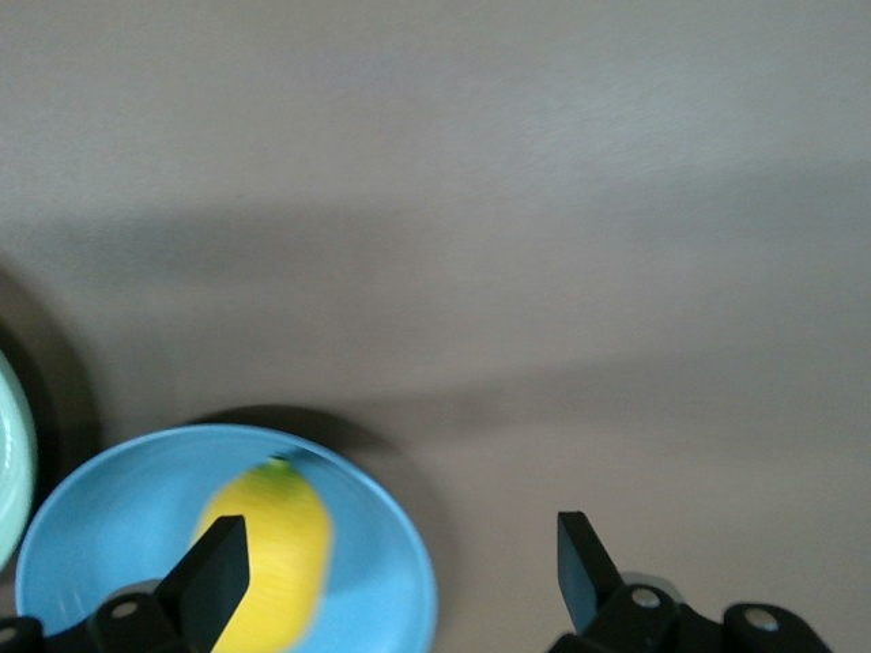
### In this wrist-cam shot, is the lemon at (266,553) on the left or the right side of the fingers?
Left, judging by the image.

### What is the depth gap between the gripper fingertips and the lemon at (266,553), along the approach direction only? In m, please.
The lemon at (266,553) is 0.054 m ahead.

### To point the jaws dead-on at the blue plate at (109,531), how much should they move horizontally and vertically in the gripper's frame? In m, please.
Adjust 0.150 m to the left and 0.050 m down.

